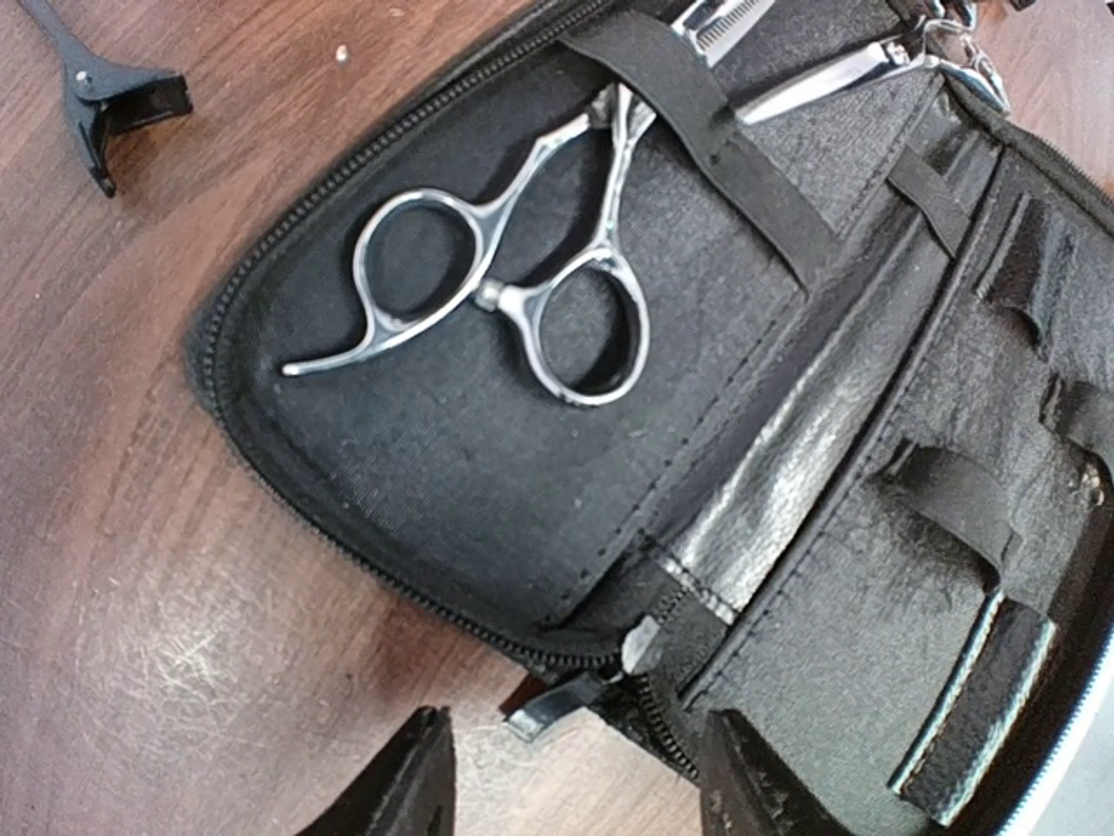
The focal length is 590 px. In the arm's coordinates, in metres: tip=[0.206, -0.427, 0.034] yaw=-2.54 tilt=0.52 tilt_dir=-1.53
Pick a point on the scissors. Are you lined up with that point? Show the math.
Scissors: at (714, 25)
Going straight down, the gripper lands at: (553, 698)
Offset right in the picture ~ 0.034 m
Offset up in the picture ~ 0.147 m
Picture right, in the arm's axes = (cos(yaw), sin(yaw)) = (cos(-2.54), sin(-2.54)) = (-0.824, -0.566)
Picture up, in the arm's axes = (-sin(yaw), cos(yaw)) = (0.566, -0.824)
Move = offset right * picture right + offset up * picture up = 0.034 * (-0.824, -0.566) + 0.147 * (0.566, -0.824) = (0.055, -0.140) m
Target = tip + move = (0.206, -0.427) + (0.055, -0.140) = (0.261, -0.567) m
Distance to move = sqrt(0.055**2 + (-0.140)**2) = 0.150 m
Lined up (within 0.02 m)? 0.150 >= 0.02, so no
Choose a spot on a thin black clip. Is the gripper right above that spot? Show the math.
Thin black clip: at (110, 100)
Going straight down, the gripper lands at: (553, 698)
Offset right in the picture ~ -0.091 m
Offset up in the picture ~ 0.116 m
Picture right, in the arm's axes = (cos(yaw), sin(yaw)) = (cos(-2.54), sin(-2.54)) = (-0.824, -0.566)
Picture up, in the arm's axes = (-sin(yaw), cos(yaw)) = (0.566, -0.824)
Move = offset right * picture right + offset up * picture up = -0.091 * (-0.824, -0.566) + 0.116 * (0.566, -0.824) = (0.141, -0.044) m
Target = tip + move = (0.206, -0.427) + (0.141, -0.044) = (0.347, -0.471) m
Distance to move = sqrt(0.141**2 + (-0.044)**2) = 0.148 m
Lined up (within 0.02 m)? 0.148 >= 0.02, so no
